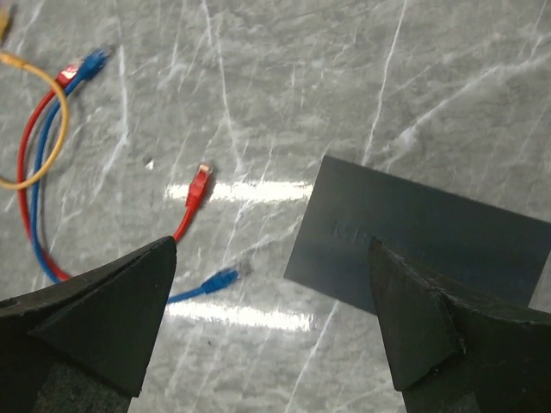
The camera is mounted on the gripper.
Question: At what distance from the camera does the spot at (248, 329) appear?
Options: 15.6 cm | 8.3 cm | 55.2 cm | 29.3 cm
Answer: 29.3 cm

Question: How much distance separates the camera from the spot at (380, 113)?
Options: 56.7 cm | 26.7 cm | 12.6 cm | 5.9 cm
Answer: 26.7 cm

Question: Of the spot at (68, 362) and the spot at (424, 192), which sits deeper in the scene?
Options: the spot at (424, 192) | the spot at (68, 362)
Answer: the spot at (424, 192)

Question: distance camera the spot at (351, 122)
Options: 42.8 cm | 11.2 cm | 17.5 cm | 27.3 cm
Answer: 27.3 cm

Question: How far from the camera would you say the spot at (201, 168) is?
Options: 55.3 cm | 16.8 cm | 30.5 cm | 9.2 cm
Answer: 30.5 cm

